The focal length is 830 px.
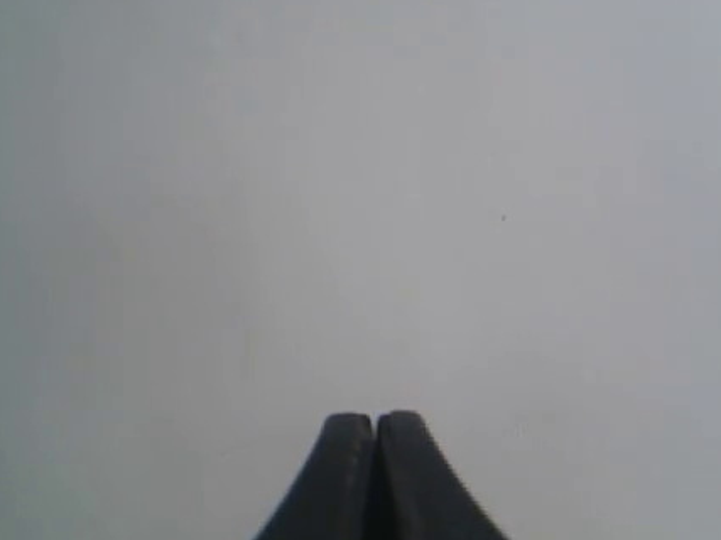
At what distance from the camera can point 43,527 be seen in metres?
0.83

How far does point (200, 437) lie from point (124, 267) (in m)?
0.17

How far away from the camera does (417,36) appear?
0.68 meters

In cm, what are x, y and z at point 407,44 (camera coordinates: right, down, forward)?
(3.9, -18.6, 68.0)

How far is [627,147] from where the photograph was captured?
0.65 m

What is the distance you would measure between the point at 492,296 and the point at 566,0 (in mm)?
242

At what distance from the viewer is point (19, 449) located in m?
0.82

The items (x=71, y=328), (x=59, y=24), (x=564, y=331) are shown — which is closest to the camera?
(x=564, y=331)

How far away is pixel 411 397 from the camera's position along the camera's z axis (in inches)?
28.47

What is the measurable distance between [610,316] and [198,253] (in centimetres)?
35.9

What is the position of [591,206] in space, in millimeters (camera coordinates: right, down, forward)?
(183, -50, 659)

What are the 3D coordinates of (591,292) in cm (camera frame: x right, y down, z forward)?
(18.5, 1.8, 66.7)

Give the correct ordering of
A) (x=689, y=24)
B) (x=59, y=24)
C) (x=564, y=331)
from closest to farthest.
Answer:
1. (x=689, y=24)
2. (x=564, y=331)
3. (x=59, y=24)

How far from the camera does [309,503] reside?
91mm

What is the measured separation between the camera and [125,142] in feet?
2.44

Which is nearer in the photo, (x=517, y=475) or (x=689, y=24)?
(x=689, y=24)

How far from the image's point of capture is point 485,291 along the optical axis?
27.24 inches

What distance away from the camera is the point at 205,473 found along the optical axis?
0.79 meters

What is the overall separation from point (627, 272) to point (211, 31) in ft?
1.31

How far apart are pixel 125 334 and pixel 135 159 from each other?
16.4 cm

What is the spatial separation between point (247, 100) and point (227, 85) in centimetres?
2.2

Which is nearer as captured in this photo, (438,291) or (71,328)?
(438,291)

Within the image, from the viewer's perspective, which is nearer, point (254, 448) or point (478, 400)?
point (478, 400)
